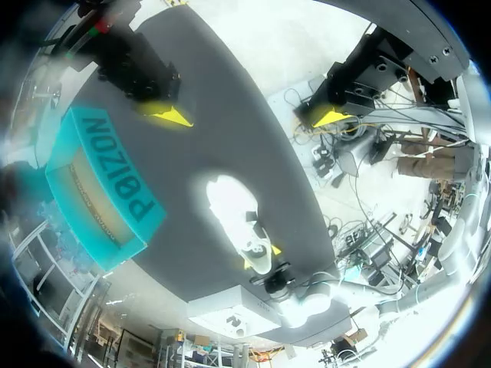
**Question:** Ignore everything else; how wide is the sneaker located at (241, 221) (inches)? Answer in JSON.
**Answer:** {"value_in": 3.6}

